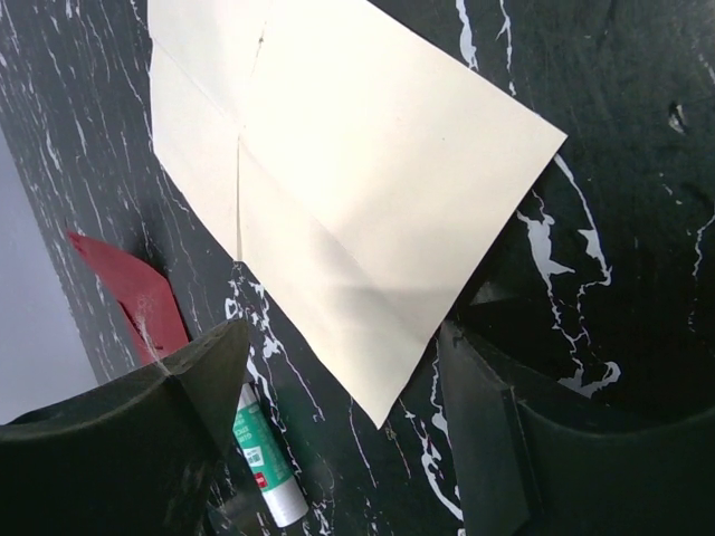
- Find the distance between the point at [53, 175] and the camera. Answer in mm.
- 515 millimeters.
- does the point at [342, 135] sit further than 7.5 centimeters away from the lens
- Yes.
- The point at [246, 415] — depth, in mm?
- 275 millimeters.
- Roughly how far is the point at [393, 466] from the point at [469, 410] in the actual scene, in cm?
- 10.5 centimeters.
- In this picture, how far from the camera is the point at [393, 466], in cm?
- 20.0 centimeters.
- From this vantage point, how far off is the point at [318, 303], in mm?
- 204 millimeters.
